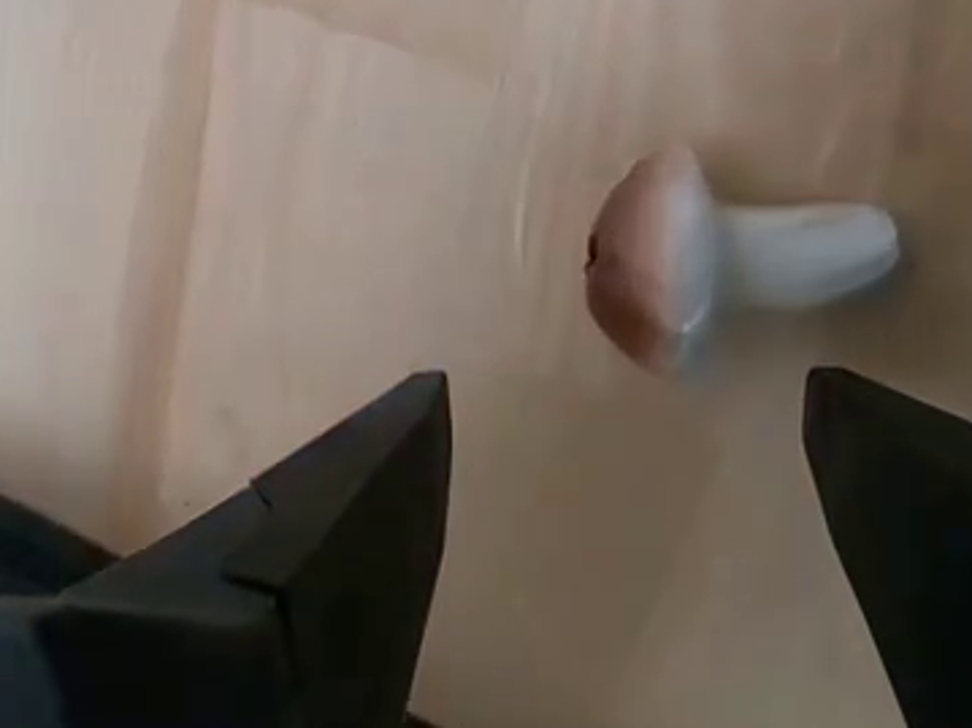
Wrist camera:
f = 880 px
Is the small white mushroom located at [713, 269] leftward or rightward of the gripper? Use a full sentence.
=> The lateral correction needed for the small white mushroom located at [713, 269] is to the right.
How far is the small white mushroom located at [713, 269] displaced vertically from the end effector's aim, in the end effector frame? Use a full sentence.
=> Looking through the wrist camera, the vertical separation between the gripper's forward line and the small white mushroom located at [713, 269] is 18 mm up.
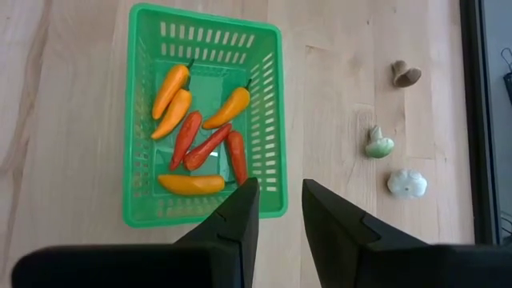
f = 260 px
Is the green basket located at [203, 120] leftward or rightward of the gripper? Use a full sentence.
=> The lateral correction needed for the green basket located at [203, 120] is to the left.
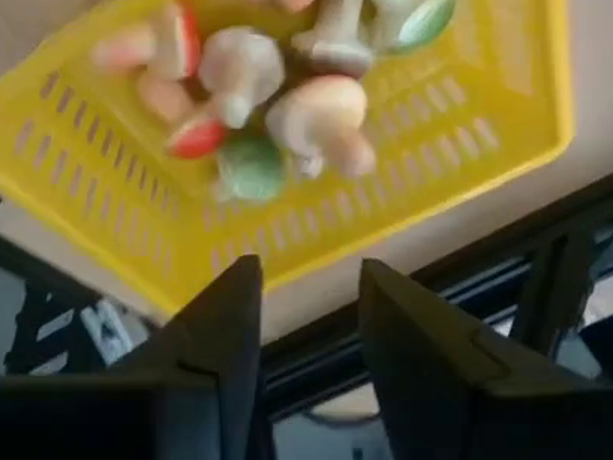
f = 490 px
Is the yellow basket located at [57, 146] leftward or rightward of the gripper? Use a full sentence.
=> The lateral correction needed for the yellow basket located at [57, 146] is to the left.
